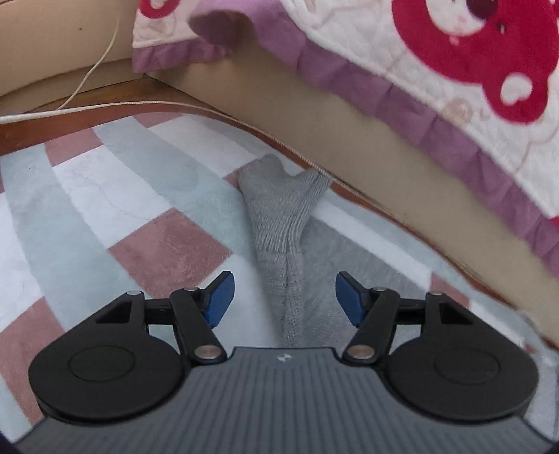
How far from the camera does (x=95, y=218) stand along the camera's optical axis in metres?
0.187

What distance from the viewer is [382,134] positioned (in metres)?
0.253

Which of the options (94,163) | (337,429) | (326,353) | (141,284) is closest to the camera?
(337,429)

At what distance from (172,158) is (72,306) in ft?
0.632

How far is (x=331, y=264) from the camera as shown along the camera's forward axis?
9.51 inches

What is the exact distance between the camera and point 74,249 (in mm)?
161

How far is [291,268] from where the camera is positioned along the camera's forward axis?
0.698 feet

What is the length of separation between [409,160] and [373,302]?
203 millimetres

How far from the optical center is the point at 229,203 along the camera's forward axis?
10.03 inches

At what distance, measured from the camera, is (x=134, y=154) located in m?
0.257

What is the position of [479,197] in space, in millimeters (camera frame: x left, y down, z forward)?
(-198, -25, 213)

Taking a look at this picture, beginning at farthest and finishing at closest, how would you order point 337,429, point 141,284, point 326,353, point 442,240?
point 442,240, point 141,284, point 326,353, point 337,429

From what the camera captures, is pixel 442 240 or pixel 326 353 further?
pixel 442 240

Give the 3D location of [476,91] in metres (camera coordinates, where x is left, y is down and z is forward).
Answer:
(-0.169, -0.115, 0.165)

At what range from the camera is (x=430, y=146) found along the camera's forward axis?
0.705 ft

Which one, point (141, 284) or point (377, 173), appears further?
point (377, 173)

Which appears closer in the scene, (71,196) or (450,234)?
(71,196)

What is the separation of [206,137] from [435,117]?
0.884 ft

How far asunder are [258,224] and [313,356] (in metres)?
0.175

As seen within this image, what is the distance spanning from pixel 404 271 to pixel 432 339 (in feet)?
0.728

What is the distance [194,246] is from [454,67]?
275mm

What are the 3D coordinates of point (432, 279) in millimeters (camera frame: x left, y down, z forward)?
(-174, 68, 270)

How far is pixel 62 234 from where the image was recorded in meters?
0.163
